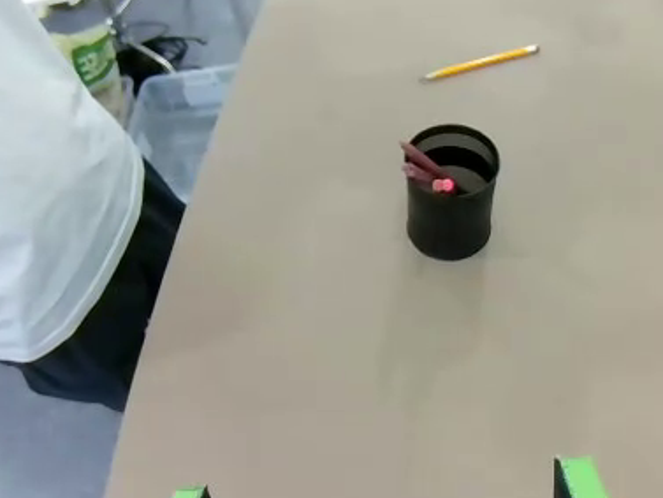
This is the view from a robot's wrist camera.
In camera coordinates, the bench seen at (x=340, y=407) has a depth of 0.53 m.
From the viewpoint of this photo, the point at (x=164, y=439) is 0.53 m away.
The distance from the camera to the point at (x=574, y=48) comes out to 0.74 m.
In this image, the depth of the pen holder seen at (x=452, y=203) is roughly 0.52 m.
